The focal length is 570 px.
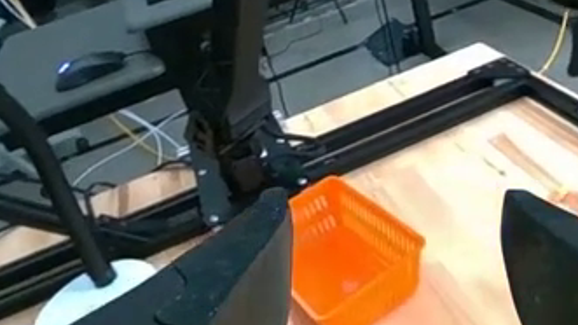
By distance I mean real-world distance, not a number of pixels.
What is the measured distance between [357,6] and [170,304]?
3.677 m

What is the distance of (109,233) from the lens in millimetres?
651

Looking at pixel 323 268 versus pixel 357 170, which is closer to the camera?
pixel 323 268

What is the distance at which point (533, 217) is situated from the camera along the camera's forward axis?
0.088m

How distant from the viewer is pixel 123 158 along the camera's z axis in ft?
9.137

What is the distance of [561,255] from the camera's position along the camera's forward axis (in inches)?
3.09

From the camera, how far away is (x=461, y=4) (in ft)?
10.441

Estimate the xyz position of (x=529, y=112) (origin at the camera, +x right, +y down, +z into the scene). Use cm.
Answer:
(29.9, -6.1, 67.0)

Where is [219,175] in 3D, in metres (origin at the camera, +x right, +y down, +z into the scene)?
(-0.081, 0.014, 0.696)

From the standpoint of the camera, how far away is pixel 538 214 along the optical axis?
3.50 inches

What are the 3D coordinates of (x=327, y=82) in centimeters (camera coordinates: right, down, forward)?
(19.7, -39.8, 280.1)

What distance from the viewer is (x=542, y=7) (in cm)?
282.5

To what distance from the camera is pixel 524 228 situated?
0.091 metres

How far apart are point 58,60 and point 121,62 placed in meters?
0.205

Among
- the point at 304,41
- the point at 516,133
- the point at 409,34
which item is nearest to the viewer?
the point at 516,133

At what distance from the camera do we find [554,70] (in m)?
2.295

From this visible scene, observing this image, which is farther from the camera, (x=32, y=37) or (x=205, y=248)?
(x=32, y=37)

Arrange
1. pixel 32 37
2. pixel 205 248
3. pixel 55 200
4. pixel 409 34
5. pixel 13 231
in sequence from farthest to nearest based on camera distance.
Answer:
pixel 409 34 → pixel 32 37 → pixel 13 231 → pixel 55 200 → pixel 205 248

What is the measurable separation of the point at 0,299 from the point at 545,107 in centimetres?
66.5

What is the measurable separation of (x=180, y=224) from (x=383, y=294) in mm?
280

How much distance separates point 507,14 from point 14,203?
282.6cm

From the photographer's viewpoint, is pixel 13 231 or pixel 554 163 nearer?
pixel 554 163

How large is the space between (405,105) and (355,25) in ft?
8.780
